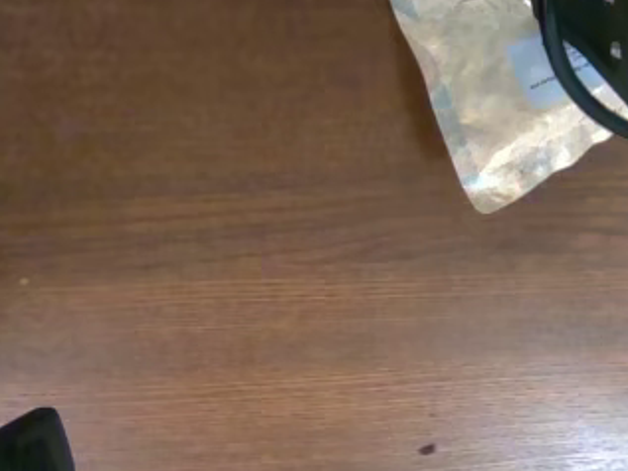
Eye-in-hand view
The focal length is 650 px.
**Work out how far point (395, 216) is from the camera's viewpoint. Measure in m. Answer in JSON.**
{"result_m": 0.309}

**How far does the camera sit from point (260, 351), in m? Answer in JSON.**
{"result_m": 0.313}

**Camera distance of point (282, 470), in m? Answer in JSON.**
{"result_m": 0.319}

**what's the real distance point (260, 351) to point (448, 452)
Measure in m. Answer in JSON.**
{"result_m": 0.108}

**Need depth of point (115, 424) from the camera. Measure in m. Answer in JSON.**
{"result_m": 0.313}

